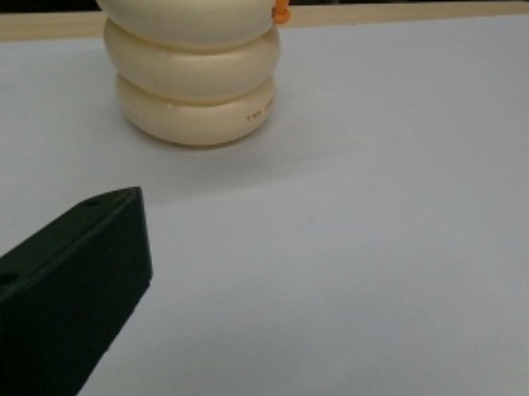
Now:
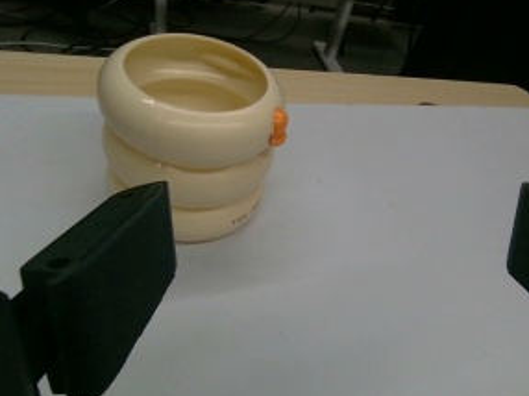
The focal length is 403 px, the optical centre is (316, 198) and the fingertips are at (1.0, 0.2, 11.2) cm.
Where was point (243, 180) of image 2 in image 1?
[252, 65]
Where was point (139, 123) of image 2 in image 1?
[137, 0]
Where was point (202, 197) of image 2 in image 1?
[213, 85]
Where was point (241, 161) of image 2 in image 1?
[247, 42]
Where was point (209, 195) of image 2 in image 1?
[220, 82]
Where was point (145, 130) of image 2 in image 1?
[144, 7]
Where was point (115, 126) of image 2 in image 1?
[116, 16]
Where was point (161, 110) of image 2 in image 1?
out of view
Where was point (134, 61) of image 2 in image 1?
out of view
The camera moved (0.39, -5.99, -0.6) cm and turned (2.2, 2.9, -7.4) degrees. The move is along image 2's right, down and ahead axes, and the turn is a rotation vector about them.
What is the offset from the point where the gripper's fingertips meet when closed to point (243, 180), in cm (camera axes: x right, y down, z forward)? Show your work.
Match in image 1: (252, 65)
Lens distortion: small
Without the rotation = (252, 65) rotated by (-2.2, -2.9, 7.4) degrees = (249, 73)
Parallax in y = 73 − 180 = -107 px
Pixels from centre = 73 − 198 = -125 px
Depth = (focal length × move down − pixels from centre × move ahead) ÷ parallax = (403 × (-5.99) − (-125) × (-0.6)) ÷ (-107) = (-2413.97 − 75) ÷ (-107) = -2488.97 ÷ (-107) = 23.3 cm
Right of the camera = (x − centre x) × depth ÷ focal length = (243 − 316) × 23.3 ÷ 403 = -4.2 cm
Down from the camera = (y − centre y) × depth ÷ focal length = (180 − 198) × 23.3 ÷ 403 = -1.0 cm
Offset = (right, down, depth) − fingertips = (-4.2, -1.0, 23.3) − (1.0, 0.2, 11.2) = (-5.2, -1.2, 12.1) cm
If I closed now, would that point be between the fingertips? no
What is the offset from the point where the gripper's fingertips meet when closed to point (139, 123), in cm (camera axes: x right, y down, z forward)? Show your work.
Match in image 1: (137, 0)
Lens distortion: small
Without the rotation = (137, 0) rotated by (-2.2, -2.9, 7.4) degrees = (142, -8)
Parallax in y = -8 − 123 = -131 px
Pixels from centre = -8 − 198 = -206 px
Depth = (focal length × move down − pixels from centre × move ahead) ÷ parallax = (403 × (-5.99) − (-206) × (-0.6)) ÷ (-131) = (-2413.97 − 123.6) ÷ (-131) = -2537.57 ÷ (-131) = 19.4 cm
Right of the camera = (x − centre x) × depth ÷ focal length = (139 − 316) × 19.4 ÷ 403 = -8.5 cm
Down from the camera = (y − centre y) × depth ÷ focal length = (123 − 198) × 19.4 ÷ 403 = -3.6 cm
Offset = (right, down, depth) − fingertips = (-8.5, -3.6, 19.4) − (1.0, 0.2, 11.2) = (-9.5, -3.8, 8.2) cm
If I closed now, would that point be between the fingertips? no
